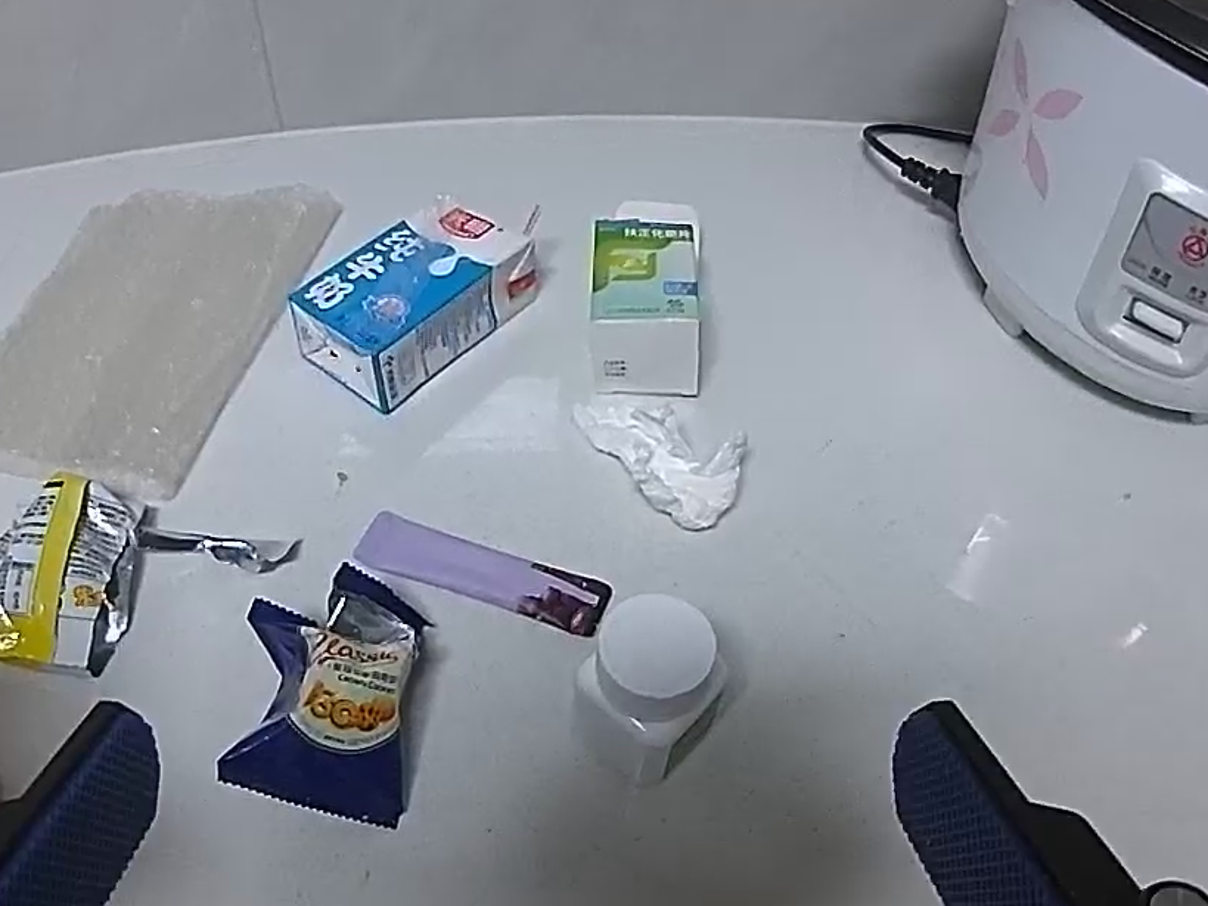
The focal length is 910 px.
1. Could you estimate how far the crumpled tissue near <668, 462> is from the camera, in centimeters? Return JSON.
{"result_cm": 39.0}
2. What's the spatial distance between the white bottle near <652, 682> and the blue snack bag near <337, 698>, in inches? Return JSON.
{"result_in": 4.1}
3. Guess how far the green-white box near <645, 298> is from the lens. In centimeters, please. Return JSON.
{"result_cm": 39.8}
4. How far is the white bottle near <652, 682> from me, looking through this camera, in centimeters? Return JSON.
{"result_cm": 26.5}
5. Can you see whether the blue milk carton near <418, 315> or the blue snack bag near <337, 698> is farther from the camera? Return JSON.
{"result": "blue milk carton"}
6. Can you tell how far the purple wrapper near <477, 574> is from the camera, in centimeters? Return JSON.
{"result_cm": 36.6}
